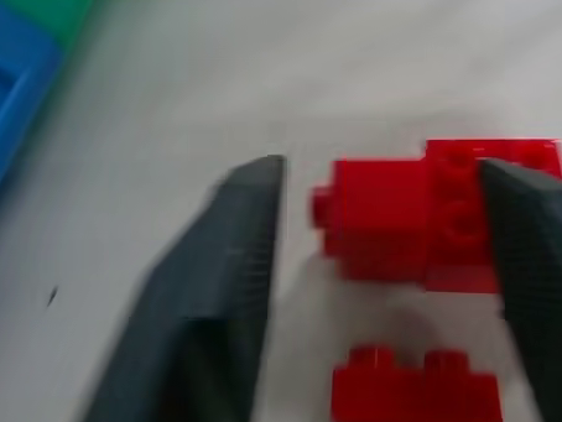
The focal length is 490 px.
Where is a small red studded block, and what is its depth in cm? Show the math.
Position in the image: (378, 395)
Opposite edges: (331, 385), (498, 392)
Size in the image = sqrt((498 - 331)**2 + (392 - 385)**2) = 167 px
Physical size ~ 3.2 cm
Distance = focal length * physical size / size in the image = 490 * 3.2 / 167 = 9.4 cm
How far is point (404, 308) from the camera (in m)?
0.110
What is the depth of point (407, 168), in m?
0.112
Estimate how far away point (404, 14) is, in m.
0.171
